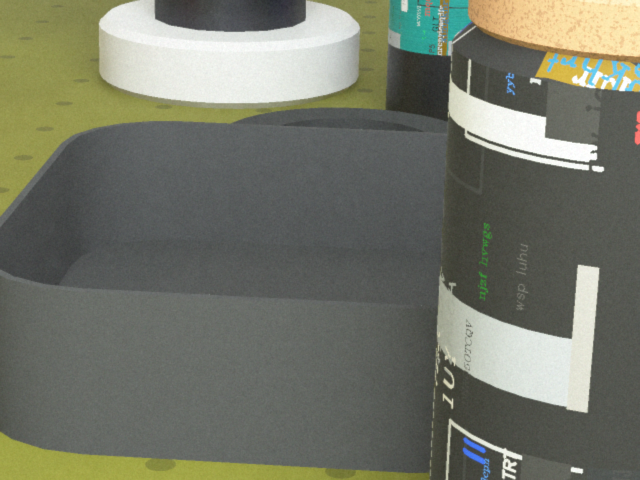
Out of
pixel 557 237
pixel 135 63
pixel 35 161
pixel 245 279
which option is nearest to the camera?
pixel 557 237

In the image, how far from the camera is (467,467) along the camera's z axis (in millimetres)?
424

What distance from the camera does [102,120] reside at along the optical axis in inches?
33.77

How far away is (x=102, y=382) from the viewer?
489 mm

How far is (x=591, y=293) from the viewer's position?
1.279 feet

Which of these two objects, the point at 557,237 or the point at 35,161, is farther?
the point at 35,161

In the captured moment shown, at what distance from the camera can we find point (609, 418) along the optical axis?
39.8 cm

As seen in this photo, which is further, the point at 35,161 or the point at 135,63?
the point at 135,63

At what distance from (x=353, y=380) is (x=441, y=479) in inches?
2.17

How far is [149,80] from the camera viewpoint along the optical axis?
0.89 m

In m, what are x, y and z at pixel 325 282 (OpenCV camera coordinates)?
(0.002, 0.016, 0.632)

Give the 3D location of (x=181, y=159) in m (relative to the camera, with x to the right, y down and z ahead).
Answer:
(-0.054, -0.031, 0.664)

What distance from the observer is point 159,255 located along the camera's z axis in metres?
0.66

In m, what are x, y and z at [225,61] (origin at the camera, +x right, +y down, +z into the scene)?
(-0.048, -0.091, 0.875)

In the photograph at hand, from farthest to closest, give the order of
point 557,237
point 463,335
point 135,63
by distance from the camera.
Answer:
point 135,63
point 463,335
point 557,237

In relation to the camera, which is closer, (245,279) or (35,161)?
(245,279)

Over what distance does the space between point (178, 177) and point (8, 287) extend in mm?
184

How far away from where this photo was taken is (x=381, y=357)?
0.48 m

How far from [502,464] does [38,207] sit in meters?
0.23

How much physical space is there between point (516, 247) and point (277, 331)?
0.343ft

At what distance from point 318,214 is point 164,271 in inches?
2.66

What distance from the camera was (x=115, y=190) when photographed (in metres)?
0.66

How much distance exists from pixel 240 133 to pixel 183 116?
0.21 m
